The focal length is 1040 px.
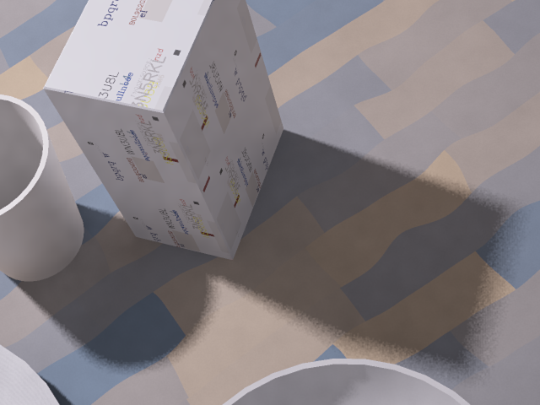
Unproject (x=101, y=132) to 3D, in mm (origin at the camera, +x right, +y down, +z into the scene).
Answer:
(-85, -36, 530)

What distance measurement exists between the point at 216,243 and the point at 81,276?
9.1cm

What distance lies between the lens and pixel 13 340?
62.6cm

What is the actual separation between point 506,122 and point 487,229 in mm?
75

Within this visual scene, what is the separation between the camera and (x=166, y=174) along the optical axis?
1.800ft

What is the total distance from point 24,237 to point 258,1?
24.4 cm

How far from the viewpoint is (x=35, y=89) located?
71.7 cm

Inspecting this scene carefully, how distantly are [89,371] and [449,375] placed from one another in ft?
0.68

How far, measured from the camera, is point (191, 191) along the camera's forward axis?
55.8 cm

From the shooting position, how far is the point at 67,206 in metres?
0.61

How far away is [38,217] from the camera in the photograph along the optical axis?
581 millimetres

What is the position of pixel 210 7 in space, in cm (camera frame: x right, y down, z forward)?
(-2.9, -9.6, 51.5)

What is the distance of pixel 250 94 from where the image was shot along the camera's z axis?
1.948 feet

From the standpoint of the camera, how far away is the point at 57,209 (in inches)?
23.55

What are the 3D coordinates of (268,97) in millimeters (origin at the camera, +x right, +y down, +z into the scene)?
(-1, -63, 625)

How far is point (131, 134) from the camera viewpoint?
20.52 inches

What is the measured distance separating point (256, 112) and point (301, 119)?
6.3cm
